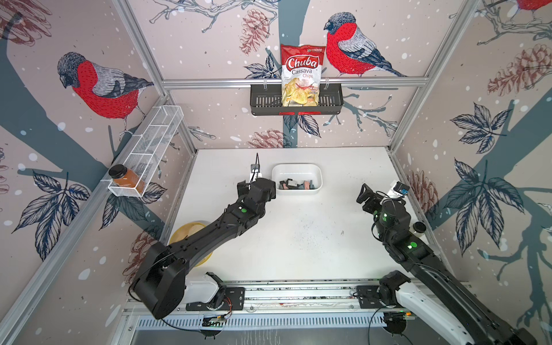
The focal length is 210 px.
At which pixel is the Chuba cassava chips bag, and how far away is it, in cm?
(301, 65), 86.5 cm
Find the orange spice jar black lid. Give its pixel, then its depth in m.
(122, 176), 0.604 m
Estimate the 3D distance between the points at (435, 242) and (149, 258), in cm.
108.3
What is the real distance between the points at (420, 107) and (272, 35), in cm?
77.7
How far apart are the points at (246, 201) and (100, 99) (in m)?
0.56
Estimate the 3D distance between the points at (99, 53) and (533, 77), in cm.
128.1
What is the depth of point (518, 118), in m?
0.60
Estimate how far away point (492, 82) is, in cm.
67.2
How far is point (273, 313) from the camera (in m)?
0.72
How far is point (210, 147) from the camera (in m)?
1.26
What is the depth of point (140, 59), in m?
0.84
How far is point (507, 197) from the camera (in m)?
0.64
